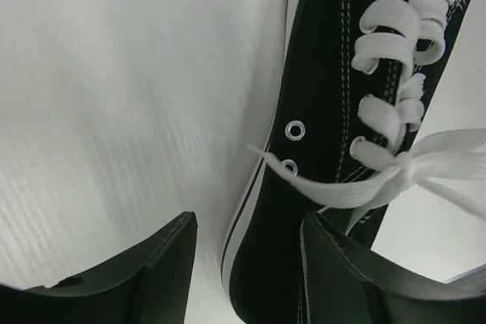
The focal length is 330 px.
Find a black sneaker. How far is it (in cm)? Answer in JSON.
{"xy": [366, 57], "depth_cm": 12.3}
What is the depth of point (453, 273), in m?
0.22
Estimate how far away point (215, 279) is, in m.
0.19
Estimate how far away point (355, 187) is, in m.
0.12
